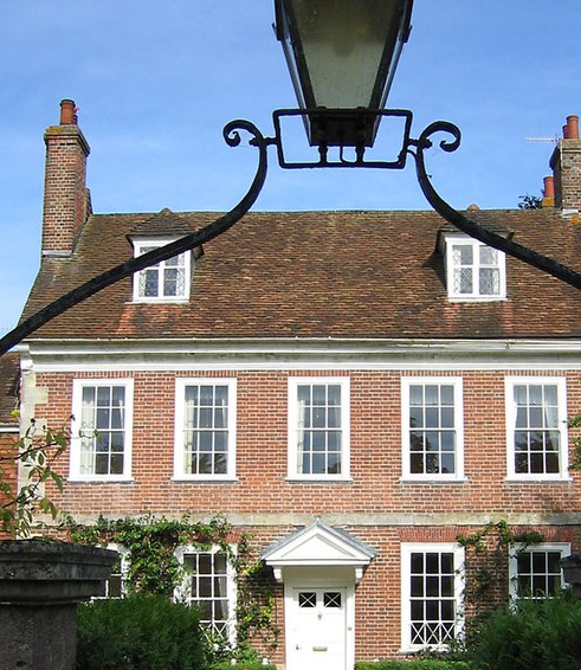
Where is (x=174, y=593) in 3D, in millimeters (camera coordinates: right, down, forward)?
(-2146, 4782, 18918)

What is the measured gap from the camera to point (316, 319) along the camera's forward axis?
20.1 metres

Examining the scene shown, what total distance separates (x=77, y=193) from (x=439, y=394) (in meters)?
9.14

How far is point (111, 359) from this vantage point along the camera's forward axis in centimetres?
1980

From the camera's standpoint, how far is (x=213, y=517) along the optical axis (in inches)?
757

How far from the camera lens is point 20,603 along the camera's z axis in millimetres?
2932

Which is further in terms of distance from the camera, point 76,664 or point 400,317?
point 400,317

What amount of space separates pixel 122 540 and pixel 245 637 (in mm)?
2902

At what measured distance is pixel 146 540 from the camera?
62.4 feet

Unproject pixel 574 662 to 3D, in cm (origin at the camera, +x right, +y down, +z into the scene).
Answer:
(98, 112, 345)

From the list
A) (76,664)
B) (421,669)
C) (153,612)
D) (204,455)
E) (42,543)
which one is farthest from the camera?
(204,455)

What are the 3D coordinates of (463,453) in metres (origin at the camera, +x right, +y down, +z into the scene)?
(3.26, 2.24, 19.23)

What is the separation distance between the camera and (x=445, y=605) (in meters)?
18.8

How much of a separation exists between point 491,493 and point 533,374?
239 centimetres

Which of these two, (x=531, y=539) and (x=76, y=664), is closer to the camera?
(x=76, y=664)

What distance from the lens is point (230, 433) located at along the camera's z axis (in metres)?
19.5

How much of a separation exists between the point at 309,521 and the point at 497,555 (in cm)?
355

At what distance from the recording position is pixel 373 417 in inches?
765

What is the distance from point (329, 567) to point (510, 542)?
339 cm

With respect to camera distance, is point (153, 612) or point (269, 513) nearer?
point (153, 612)

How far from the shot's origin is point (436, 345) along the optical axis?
764 inches

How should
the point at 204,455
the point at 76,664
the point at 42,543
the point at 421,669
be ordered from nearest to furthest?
1. the point at 42,543
2. the point at 76,664
3. the point at 421,669
4. the point at 204,455

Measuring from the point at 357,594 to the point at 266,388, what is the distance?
4.22 metres
